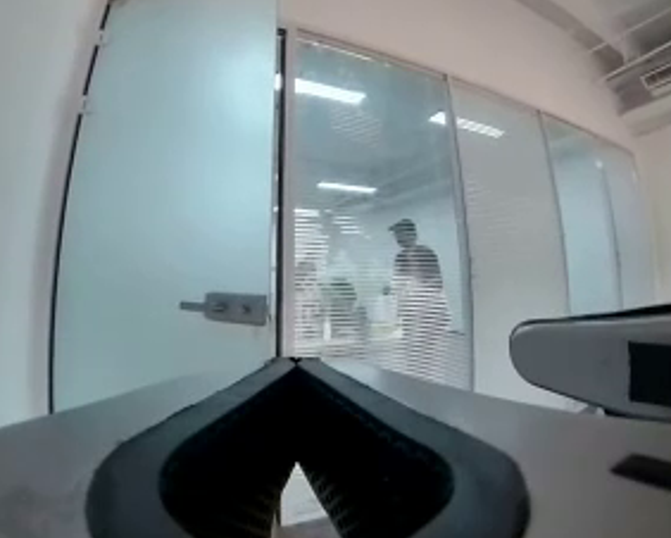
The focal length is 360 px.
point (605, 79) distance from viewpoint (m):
3.4
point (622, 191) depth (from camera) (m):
3.3
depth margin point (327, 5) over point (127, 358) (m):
0.7
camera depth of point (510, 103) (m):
2.4
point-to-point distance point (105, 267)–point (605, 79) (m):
5.1
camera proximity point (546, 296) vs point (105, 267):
point (105, 267)
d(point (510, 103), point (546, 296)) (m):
1.4
